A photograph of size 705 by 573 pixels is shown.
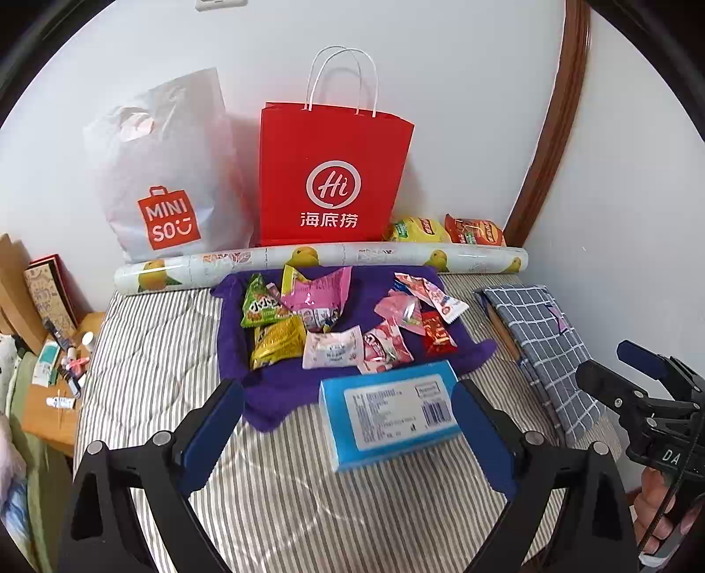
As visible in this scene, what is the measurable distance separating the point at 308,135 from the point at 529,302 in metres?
0.520

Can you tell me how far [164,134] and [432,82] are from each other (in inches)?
19.00

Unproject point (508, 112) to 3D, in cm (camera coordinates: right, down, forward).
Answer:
(38.8, -46.6, 43.8)

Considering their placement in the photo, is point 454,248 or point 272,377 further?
point 454,248

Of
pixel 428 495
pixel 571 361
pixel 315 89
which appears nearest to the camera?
pixel 428 495

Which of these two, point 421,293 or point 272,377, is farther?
point 421,293

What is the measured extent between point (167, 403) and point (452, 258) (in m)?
0.532

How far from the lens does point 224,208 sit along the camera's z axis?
0.358 meters

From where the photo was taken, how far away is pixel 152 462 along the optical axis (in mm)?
51

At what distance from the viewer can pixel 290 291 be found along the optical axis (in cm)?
36.1

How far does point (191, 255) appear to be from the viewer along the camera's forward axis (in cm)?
36.8

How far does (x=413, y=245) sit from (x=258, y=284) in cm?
28.0

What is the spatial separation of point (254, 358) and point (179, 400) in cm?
11.6

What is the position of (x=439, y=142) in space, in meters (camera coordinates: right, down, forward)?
(0.200, -0.354, 0.486)

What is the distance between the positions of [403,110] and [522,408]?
57.4 centimetres

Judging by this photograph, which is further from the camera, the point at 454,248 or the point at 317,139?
the point at 454,248

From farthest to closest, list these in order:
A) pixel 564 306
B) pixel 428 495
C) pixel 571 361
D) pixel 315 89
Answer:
1. pixel 564 306
2. pixel 571 361
3. pixel 315 89
4. pixel 428 495

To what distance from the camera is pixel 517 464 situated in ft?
0.185

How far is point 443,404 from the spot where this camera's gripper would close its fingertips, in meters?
0.186

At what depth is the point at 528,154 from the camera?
532mm

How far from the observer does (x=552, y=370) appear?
354 millimetres

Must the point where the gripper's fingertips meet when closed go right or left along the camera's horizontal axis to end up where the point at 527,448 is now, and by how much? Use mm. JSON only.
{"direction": "right", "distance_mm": 54}

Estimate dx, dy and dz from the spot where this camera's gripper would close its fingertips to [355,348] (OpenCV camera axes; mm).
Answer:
(10, 19, 207)

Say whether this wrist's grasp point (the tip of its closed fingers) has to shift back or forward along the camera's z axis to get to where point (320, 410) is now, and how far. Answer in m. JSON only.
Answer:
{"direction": "forward", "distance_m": 0.175}

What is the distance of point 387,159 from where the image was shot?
1.229ft

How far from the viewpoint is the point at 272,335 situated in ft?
1.010

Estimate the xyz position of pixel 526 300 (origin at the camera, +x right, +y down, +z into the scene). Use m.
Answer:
(0.375, -0.010, 0.479)
